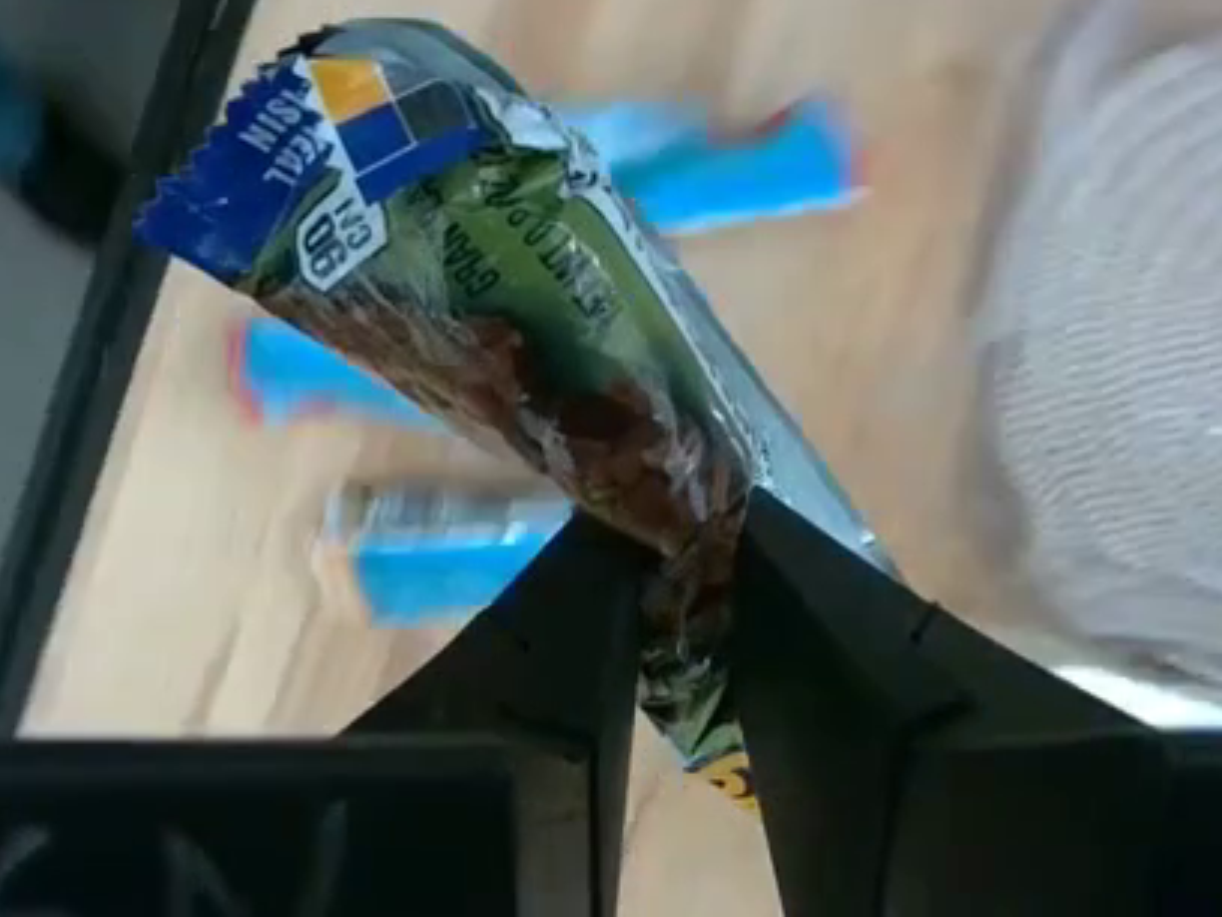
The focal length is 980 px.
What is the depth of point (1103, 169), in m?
0.277
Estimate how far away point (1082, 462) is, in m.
0.277
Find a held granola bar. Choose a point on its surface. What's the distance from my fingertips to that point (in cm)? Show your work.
Where the fingertips would meet: at (699, 537), depth ~ 10.9 cm
Held granola bar: at (525, 289), depth ~ 8.5 cm
Forward = object depth - fingertip depth = 8.5 - 10.9 = -2.4 cm
Right of the fingertips ~ -1.7 cm
Down from the fingertips ~ -2.6 cm
Straight-line distance = sqrt(forward**2 + right**2 + down**2) = sqrt((-2.4)**2 + (-1.7)**2 + (-2.6)**2) = 3.9 cm
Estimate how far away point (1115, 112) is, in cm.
27.8
